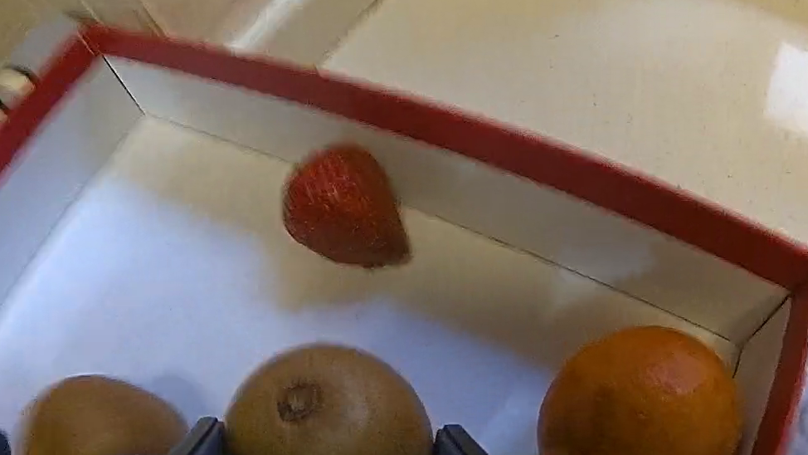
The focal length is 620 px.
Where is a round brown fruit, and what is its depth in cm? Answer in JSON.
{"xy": [327, 430], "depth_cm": 11.8}
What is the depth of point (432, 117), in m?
0.178
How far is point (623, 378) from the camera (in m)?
0.137
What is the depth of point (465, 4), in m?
0.323
